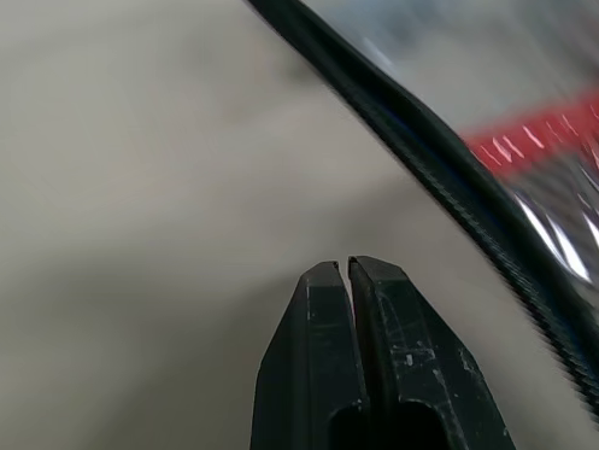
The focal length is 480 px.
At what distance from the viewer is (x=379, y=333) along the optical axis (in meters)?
0.07

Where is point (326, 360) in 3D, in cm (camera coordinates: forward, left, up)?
(6.5, -0.4, -1.9)

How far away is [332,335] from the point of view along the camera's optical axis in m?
0.07

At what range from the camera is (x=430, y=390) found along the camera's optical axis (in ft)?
0.20

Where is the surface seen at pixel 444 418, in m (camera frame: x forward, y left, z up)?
(0.058, -0.018, -0.024)

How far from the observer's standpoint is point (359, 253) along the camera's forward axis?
114 millimetres

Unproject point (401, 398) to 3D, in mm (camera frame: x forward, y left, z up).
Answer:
(60, -13, -22)

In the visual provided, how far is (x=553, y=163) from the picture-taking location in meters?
0.12

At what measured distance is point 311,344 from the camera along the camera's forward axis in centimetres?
6.7

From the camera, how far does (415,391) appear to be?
0.199 feet

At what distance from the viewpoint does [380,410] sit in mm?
63

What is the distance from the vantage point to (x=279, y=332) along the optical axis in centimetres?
7.4
